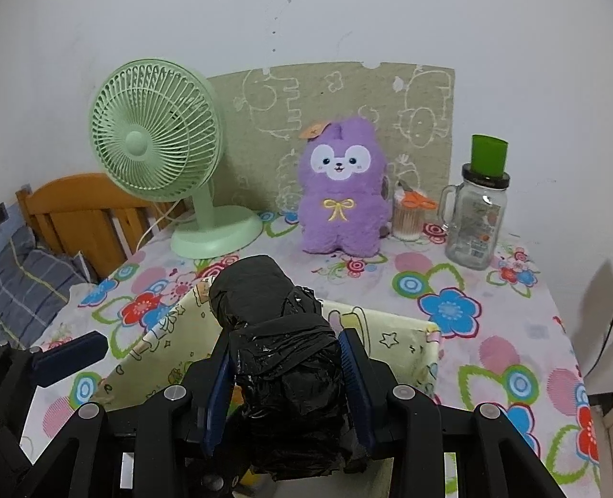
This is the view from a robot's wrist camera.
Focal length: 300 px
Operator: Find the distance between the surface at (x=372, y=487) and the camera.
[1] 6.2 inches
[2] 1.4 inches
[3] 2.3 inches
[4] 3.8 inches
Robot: 1
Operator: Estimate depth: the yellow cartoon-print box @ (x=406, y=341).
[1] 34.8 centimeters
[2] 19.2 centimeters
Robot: 2
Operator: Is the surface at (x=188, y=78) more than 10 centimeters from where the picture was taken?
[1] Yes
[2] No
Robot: 1
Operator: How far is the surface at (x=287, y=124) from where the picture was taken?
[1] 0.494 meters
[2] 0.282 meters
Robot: 1
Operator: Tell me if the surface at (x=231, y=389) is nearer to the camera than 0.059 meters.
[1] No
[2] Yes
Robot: 1
